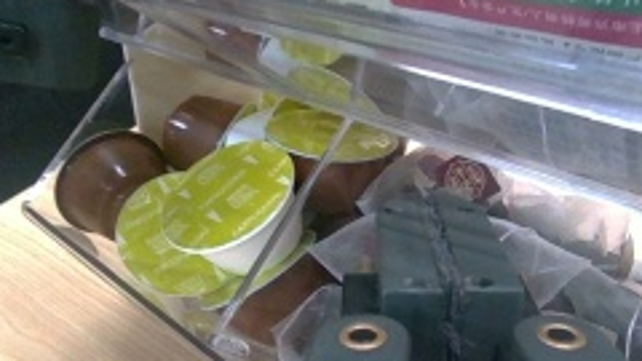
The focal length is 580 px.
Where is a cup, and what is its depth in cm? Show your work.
Pixel: (116, 161)
Edges: (70, 223), (139, 135)
Span in pixels = sqrt((139 - 70)**2 + (223 - 135)**2) = 112 px
Real span ~ 4.9 cm
Depth = focal length * real span / span in pixels = 580 * 4.9 / 112 = 25.4 cm
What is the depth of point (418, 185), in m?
0.214
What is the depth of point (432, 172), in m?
0.216
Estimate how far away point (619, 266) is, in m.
0.190
